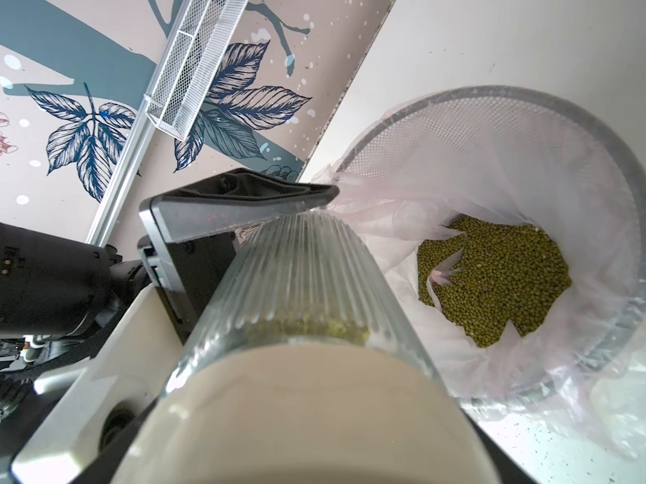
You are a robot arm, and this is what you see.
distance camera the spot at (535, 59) Around 17.9 inches.
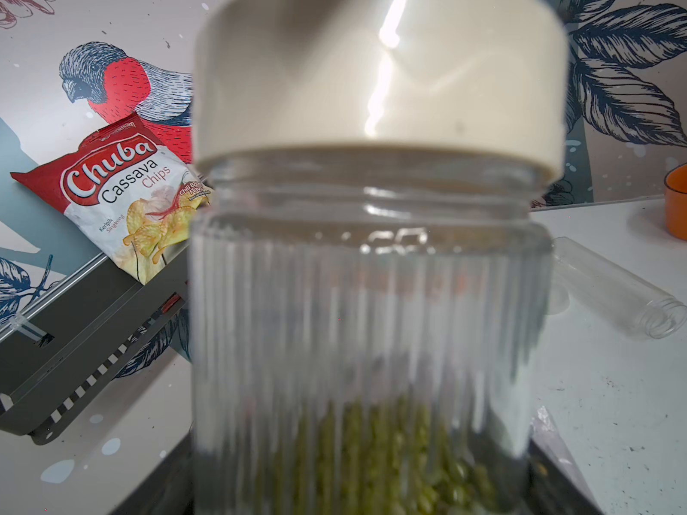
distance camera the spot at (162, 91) Around 20.7 inches.
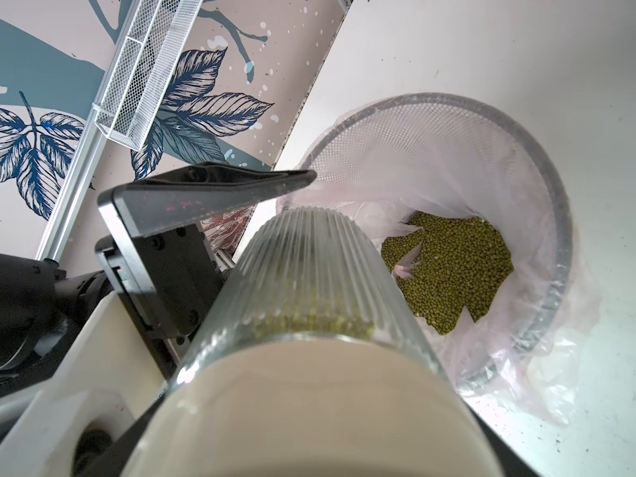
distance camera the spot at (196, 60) Around 21.3 inches.
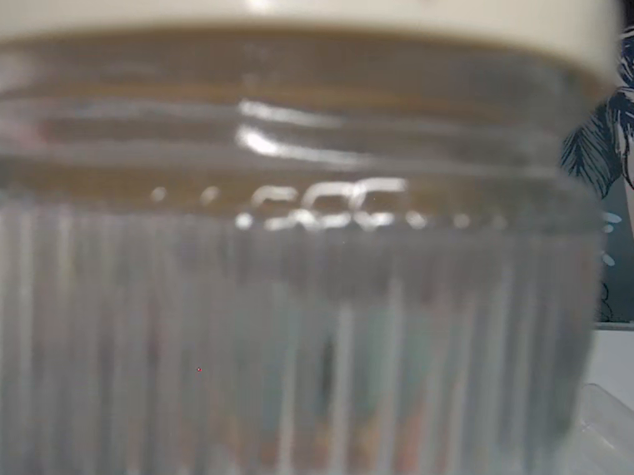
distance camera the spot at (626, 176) Around 28.2 inches.
